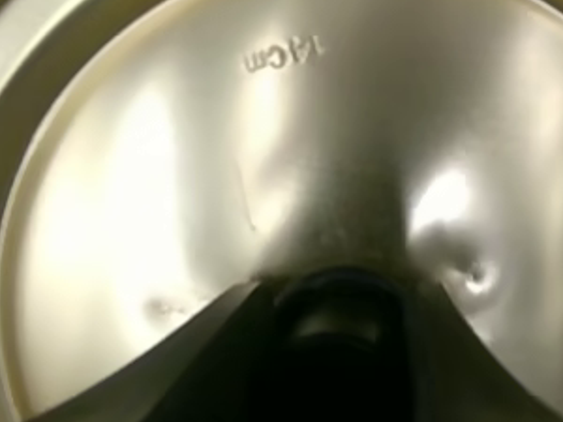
Checking: how far is the point at (535, 98) from my camera right now, in millimeters? A rough figure will do. Answer in JSON. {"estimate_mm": 142}
Tell me how far into the scene the point at (77, 308) sits, measured from the camera. In millimeters, please. A rough figure will do. Answer in JSON. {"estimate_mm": 160}
How far apart, point to point, are the point at (113, 209) and the point at (15, 122), in millimeters? A rough figure will do. Answer in JSON. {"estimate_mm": 26}
How far away from the viewer does the point at (329, 124) sit, in millimeters? A rough figure will do. Answer in JSON. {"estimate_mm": 147}
